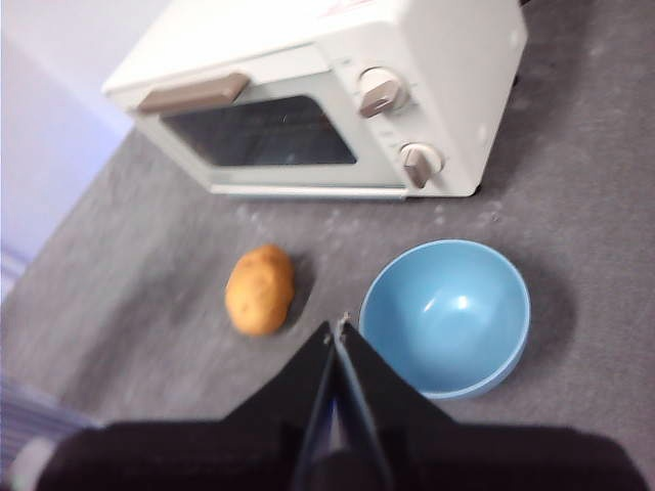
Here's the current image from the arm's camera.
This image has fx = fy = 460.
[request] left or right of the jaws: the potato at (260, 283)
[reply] My answer: left.
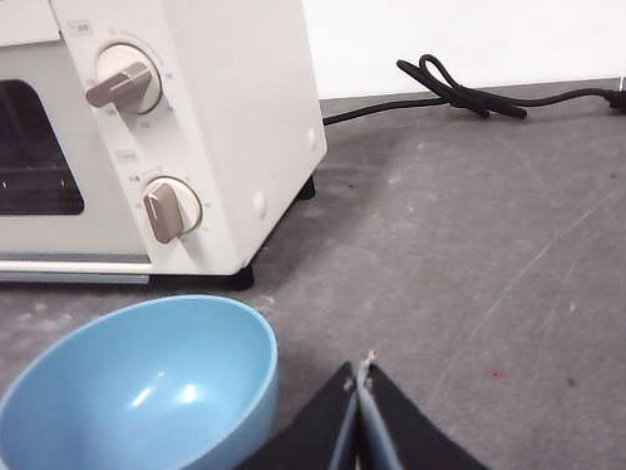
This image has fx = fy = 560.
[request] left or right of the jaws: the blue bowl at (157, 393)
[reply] My answer: left.
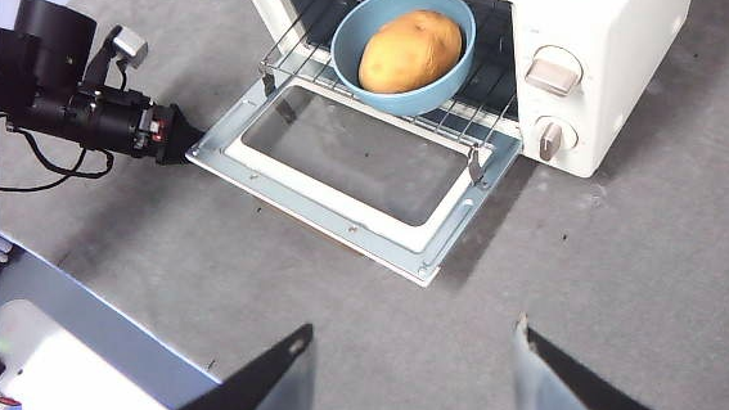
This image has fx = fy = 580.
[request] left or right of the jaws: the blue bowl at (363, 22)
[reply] My answer: left.
